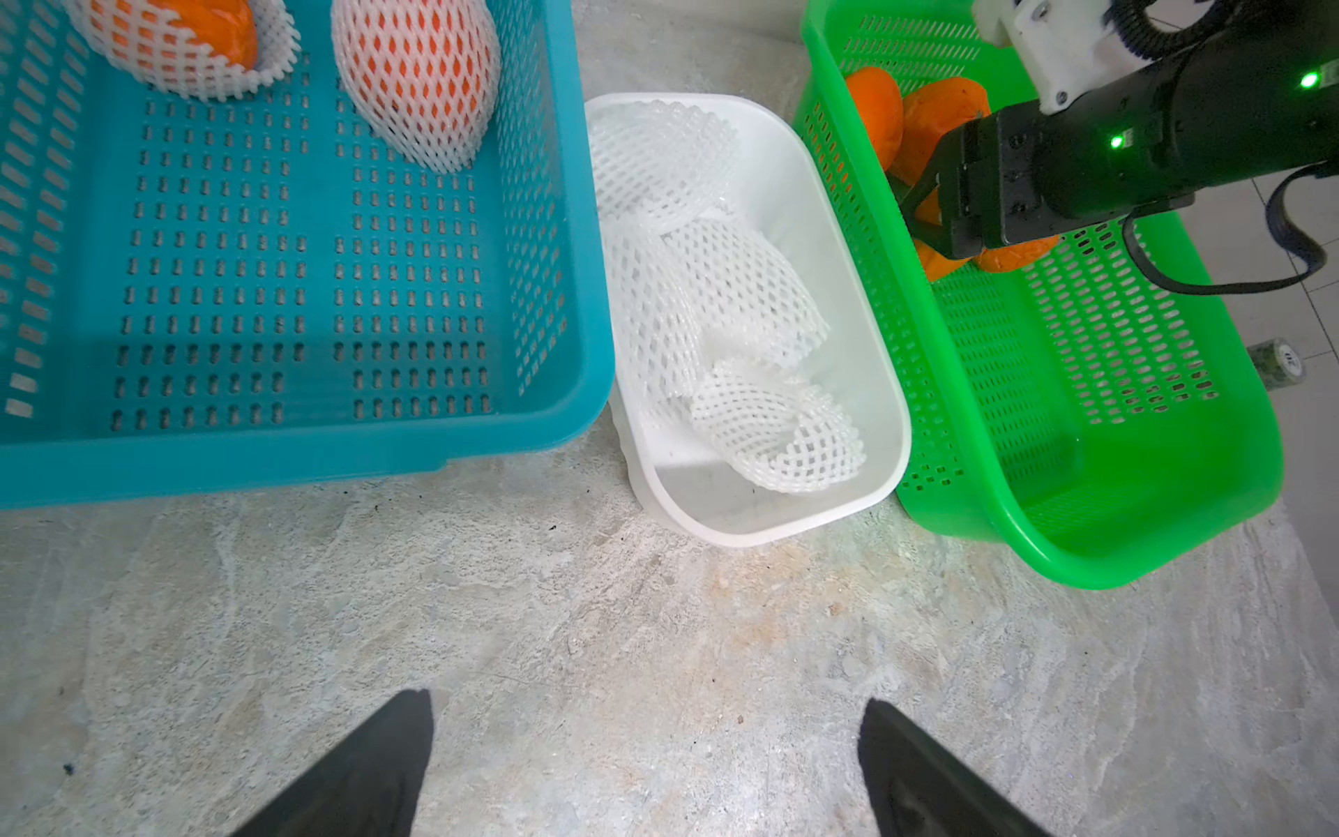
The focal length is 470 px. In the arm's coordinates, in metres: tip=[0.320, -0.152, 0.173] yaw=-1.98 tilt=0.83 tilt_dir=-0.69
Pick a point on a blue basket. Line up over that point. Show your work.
Blue basket: at (291, 449)
Where the gripper would land: (562, 644)
Offset right in the image ≈ -0.096 m
Offset up in the image ≈ 0.060 m
Image right, in the arm's axes = (cos(yaw), sin(yaw)) = (cos(-1.98), sin(-1.98)) = (-0.398, -0.917)
Image up, in the arm's axes = (-sin(yaw), cos(yaw)) = (0.917, -0.398)
Move = offset right · image right + offset up · image up = -0.096 · (-0.398, -0.917) + 0.060 · (0.917, -0.398) = (0.093, 0.064) m
New position = tip + move = (0.320, -0.152) + (0.093, 0.064) = (0.413, -0.088) m
Length of the move = √(0.093² + 0.064²) = 0.113 m
Lined up before moving (within 0.02 m)? 0.113 ≥ 0.02, so no
